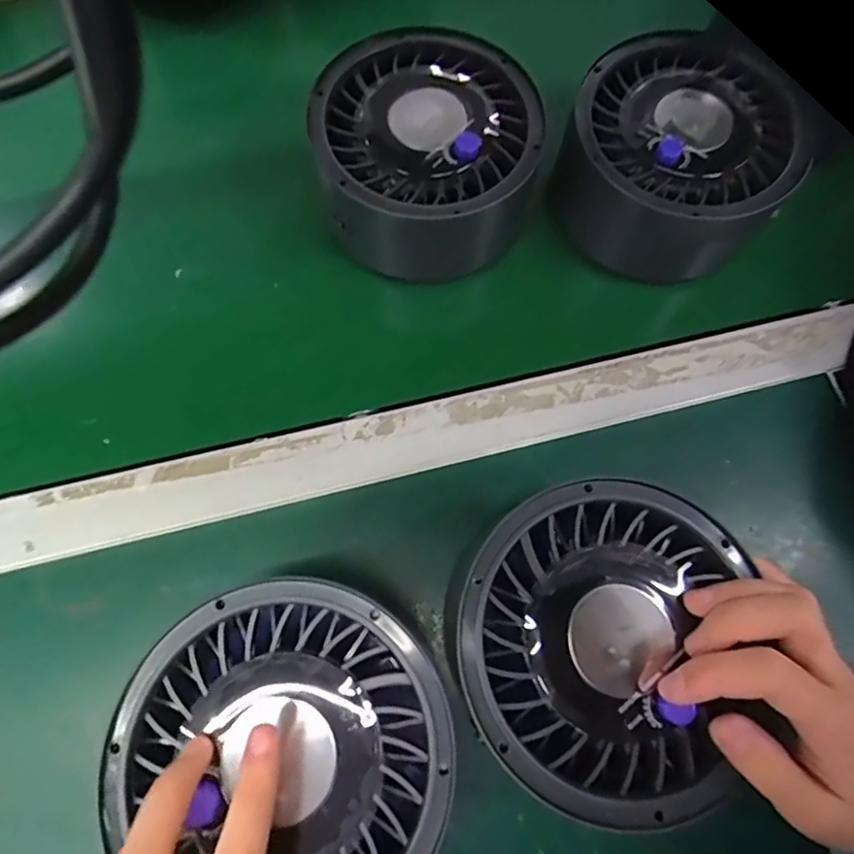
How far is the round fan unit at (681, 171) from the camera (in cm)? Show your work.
Edge pixels: (556, 159), (813, 159)
True size ≈ 16.1 cm
Size in pixels = 813 - 556 = 257 px
Focal length ≈ 550 px
Depth = focal length · true size / size in pixels = 550 · 16.1 / 257 = 34.5 cm
